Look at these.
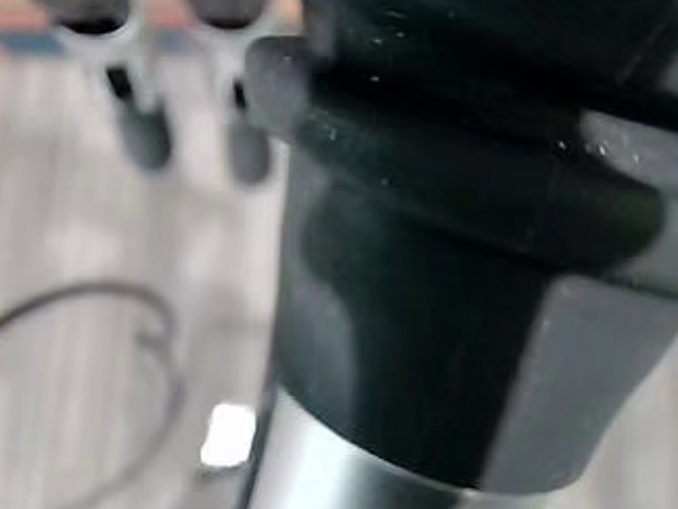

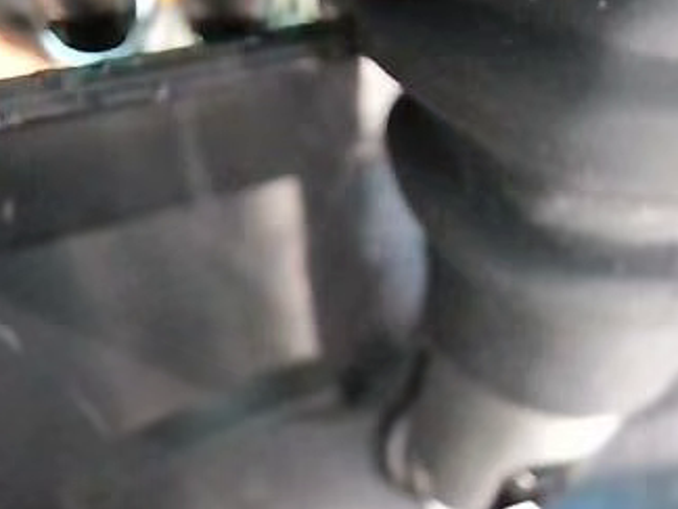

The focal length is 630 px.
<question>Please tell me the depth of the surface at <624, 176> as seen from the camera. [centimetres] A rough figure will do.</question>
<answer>6</answer>
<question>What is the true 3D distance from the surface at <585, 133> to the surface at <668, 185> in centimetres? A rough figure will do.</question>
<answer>1</answer>
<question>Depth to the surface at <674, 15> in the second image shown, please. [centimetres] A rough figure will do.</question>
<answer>6</answer>
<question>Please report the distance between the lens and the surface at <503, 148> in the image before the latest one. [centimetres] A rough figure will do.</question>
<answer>7</answer>
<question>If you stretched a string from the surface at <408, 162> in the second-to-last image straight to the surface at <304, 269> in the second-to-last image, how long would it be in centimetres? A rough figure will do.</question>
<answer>2</answer>
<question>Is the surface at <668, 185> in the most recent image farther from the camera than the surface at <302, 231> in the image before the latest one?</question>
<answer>No</answer>
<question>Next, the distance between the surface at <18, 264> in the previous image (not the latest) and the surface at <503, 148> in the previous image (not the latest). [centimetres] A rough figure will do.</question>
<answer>65</answer>
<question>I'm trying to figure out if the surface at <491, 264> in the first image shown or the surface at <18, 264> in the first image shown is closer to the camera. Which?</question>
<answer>surface at <491, 264> in the first image shown</answer>
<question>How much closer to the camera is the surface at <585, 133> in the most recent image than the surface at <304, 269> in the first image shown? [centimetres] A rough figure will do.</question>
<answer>3</answer>
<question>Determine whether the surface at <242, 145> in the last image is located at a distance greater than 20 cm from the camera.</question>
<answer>No</answer>
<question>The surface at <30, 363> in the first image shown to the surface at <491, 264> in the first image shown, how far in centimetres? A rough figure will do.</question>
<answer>62</answer>
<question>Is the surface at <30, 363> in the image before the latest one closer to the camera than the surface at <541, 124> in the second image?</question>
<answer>No</answer>
